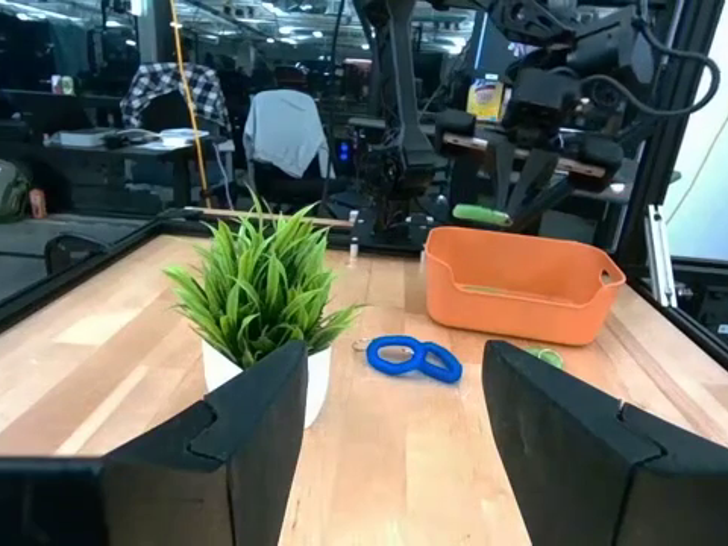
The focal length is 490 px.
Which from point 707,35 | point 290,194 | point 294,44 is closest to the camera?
point 707,35

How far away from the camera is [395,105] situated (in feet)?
2.237

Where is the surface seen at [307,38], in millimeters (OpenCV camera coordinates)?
(-350, -1431, 2998)

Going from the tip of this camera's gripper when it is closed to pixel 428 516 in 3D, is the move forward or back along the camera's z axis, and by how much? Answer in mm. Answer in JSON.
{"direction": "forward", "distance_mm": 187}

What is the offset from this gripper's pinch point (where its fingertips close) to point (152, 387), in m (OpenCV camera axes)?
(-0.182, 0.074, 0.288)

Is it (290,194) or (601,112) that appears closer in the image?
(601,112)

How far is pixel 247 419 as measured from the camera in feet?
0.221

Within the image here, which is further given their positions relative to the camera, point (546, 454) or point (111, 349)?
point (111, 349)

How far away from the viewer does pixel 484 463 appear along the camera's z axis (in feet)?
1.127

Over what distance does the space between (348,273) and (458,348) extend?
22.0 centimetres

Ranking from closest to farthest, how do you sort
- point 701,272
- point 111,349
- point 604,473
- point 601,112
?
point 604,473, point 111,349, point 601,112, point 701,272

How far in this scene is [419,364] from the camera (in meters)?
0.451

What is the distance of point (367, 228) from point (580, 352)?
15.33 inches

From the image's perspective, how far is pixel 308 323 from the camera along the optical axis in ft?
1.024

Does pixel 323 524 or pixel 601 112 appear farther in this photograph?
pixel 601 112

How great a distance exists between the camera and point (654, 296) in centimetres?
65.9

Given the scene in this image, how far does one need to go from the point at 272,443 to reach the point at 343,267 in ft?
2.035

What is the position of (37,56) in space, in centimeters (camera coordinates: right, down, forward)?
(-193.7, -128.0, 285.3)

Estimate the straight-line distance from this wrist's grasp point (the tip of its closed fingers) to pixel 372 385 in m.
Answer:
0.325

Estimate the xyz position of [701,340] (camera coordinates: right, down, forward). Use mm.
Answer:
(383, 77, 559)

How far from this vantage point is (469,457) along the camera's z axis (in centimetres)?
34.9

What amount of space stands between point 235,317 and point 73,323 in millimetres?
289

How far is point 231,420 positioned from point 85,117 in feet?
9.575

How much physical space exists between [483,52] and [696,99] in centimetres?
80.3

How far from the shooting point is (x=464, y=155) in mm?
555

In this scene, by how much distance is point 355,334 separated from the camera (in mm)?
511

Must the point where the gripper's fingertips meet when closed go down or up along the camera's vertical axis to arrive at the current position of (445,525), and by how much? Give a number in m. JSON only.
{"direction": "down", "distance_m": 0.131}
